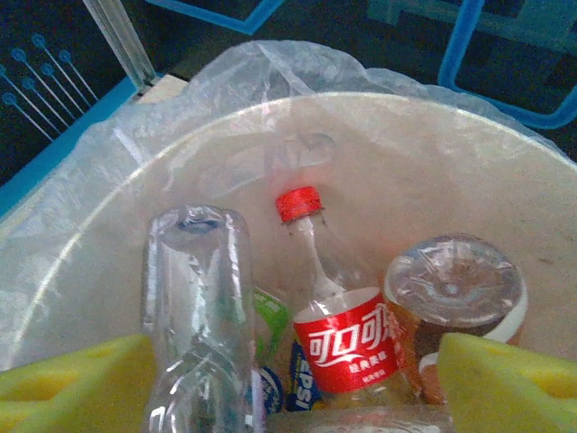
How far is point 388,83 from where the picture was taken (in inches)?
6.80

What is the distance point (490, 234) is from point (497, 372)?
15.6cm

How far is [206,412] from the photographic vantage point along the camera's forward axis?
156 mm

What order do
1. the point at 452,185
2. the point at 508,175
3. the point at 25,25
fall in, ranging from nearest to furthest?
the point at 508,175, the point at 452,185, the point at 25,25

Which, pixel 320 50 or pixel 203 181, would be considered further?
pixel 203 181

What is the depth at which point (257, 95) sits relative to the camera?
0.18m

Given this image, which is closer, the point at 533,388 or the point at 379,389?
the point at 533,388

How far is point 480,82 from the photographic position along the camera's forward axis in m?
0.35

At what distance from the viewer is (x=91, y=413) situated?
63 mm

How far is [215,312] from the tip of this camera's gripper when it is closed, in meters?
0.09

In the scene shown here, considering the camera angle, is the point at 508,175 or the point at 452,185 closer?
the point at 508,175

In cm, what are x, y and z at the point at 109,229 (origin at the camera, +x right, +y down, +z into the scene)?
(-8.7, 0.5, 16.8)

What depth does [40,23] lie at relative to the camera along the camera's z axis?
52.6 cm

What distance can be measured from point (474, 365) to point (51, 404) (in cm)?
8.0

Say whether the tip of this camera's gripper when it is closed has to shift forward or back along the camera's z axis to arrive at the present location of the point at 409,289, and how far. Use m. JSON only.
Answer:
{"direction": "forward", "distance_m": 0.066}

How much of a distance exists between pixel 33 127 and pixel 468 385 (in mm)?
714

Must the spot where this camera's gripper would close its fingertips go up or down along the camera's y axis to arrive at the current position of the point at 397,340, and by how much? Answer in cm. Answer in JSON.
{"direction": "down", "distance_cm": 2.8}

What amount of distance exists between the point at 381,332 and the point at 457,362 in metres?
0.14

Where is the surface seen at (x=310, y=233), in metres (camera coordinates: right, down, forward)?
(0.014, 0.009, 0.239)

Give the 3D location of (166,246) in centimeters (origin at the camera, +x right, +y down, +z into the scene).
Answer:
(-6.3, 1.4, 18.0)

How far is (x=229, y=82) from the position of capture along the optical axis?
17.9 cm

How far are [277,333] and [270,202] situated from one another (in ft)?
0.36

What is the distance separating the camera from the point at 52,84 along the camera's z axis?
1.895ft

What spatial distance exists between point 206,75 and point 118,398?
156 millimetres

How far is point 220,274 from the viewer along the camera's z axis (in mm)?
178

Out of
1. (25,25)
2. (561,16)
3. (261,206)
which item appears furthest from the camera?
(25,25)

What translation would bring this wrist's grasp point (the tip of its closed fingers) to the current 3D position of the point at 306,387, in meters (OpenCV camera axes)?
(0.013, 0.110, 0.211)
